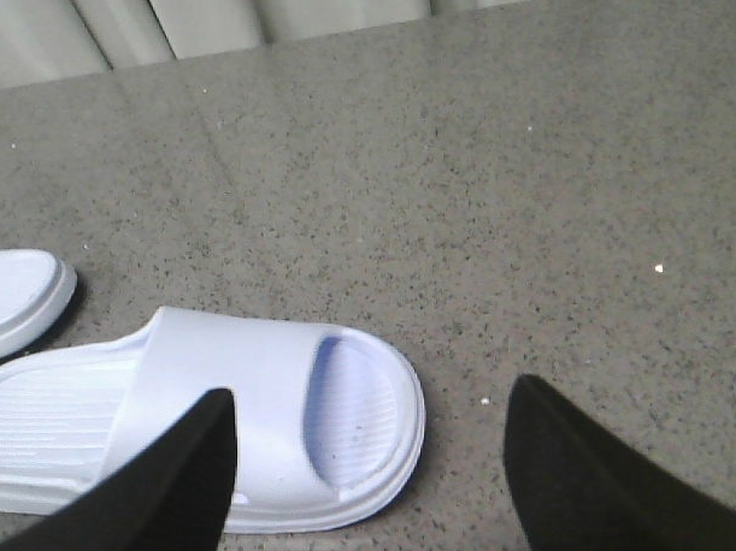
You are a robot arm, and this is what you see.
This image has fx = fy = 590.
How far does the camera sit from the spot at (673, 266)? (in cm) Answer in JSON.
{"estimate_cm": 30.9}
How far does the camera sit from the spot at (375, 254)? (in cm) Answer in JSON.
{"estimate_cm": 36.1}
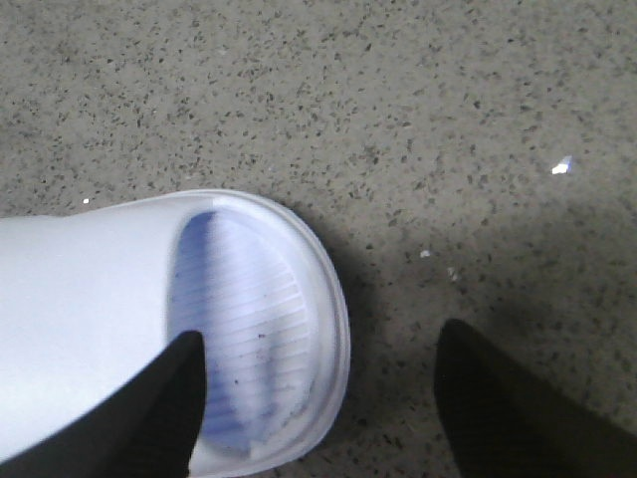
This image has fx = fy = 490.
How far does the camera sit from the spot at (293, 40)? (in cm) Answer in JSON.
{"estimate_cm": 21.9}
How far does the camera sit from the spot at (609, 326)? (in cm) Answer in JSON.
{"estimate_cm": 14.4}
